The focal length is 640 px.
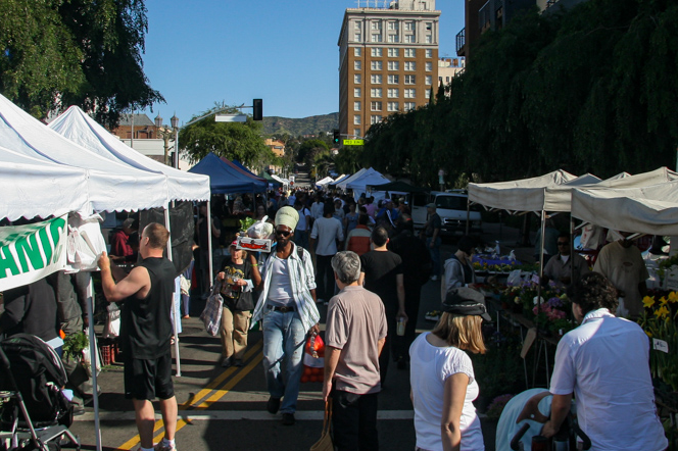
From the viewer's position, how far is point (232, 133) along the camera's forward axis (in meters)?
54.9

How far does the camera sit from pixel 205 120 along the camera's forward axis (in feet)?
185

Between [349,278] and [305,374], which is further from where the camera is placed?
[305,374]

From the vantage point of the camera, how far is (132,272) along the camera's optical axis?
5038 millimetres

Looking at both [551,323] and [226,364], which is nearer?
[551,323]

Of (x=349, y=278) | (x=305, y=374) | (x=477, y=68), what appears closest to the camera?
(x=349, y=278)

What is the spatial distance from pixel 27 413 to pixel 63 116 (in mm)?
6162

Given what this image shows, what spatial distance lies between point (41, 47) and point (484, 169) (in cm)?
1361

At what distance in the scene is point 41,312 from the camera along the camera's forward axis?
6005mm

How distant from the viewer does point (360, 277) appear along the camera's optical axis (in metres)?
5.05

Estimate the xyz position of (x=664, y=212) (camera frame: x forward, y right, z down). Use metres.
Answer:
(5.62, 2.90, -0.11)

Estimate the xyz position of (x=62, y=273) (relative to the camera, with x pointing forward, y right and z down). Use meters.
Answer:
(6.97, -2.95, 0.51)

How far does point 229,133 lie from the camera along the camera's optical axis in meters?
54.7

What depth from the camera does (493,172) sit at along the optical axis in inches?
815

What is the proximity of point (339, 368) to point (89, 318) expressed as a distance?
2.54 meters

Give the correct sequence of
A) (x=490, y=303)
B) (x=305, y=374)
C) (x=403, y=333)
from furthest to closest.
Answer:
(x=490, y=303), (x=403, y=333), (x=305, y=374)

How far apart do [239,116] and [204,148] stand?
29.3 meters

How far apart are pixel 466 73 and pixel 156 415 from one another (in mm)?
18261

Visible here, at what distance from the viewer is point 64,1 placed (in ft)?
62.6

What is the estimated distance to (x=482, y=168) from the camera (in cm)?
2061

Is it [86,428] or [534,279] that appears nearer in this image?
[86,428]

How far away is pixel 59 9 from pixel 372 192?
1990cm

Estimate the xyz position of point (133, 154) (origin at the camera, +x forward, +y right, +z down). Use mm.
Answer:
(9877, -3160, -1097)
